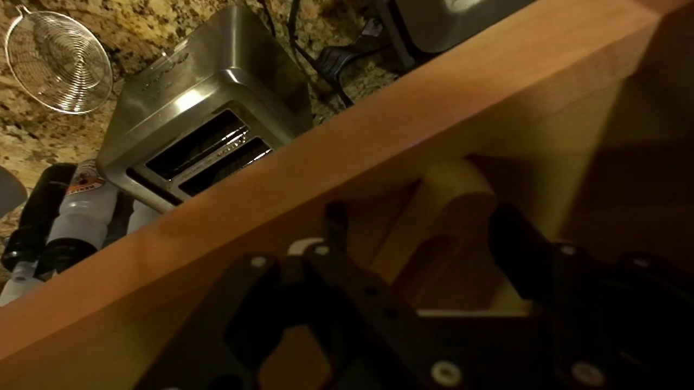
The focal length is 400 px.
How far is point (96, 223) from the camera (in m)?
0.636
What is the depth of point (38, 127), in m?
0.670
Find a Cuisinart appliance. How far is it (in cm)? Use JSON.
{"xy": [213, 107], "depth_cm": 47.6}
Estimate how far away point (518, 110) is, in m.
0.141
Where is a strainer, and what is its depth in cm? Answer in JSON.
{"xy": [58, 63], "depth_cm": 60.1}
